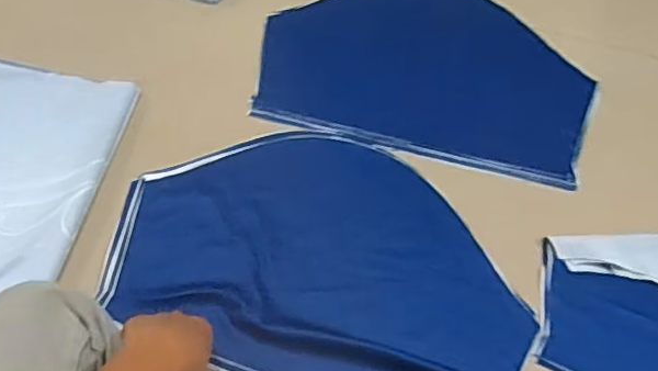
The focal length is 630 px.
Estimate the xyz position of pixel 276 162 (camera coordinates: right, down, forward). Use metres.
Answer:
(-0.064, -0.027, 0.755)

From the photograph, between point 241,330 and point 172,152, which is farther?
point 172,152

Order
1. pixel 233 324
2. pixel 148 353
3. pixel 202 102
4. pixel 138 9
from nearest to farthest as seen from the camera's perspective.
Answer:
pixel 148 353 < pixel 233 324 < pixel 202 102 < pixel 138 9

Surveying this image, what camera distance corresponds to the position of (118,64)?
826mm

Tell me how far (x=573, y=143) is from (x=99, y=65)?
0.605 m

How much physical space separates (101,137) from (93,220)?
0.105m

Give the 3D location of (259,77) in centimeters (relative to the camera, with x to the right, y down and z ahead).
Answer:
(-9.4, -14.3, 82.6)

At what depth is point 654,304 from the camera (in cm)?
71.0

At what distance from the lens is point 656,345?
69.1 cm

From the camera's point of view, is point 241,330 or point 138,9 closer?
point 241,330

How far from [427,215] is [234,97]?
0.918 feet

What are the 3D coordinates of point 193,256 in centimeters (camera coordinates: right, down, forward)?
(-14.5, 7.5, 66.3)

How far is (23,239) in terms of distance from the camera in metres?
0.654

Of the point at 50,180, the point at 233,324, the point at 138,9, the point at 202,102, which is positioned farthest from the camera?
the point at 138,9

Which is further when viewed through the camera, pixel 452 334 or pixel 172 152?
pixel 172 152

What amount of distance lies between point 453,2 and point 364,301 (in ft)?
1.484

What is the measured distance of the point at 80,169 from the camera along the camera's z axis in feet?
2.315

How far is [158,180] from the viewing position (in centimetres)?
72.0

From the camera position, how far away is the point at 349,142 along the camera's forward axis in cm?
78.7

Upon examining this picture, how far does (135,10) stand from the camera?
2.878ft

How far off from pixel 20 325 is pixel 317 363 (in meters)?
0.288

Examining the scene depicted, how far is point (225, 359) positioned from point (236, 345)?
1.7 centimetres

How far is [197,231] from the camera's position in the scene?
68.3cm
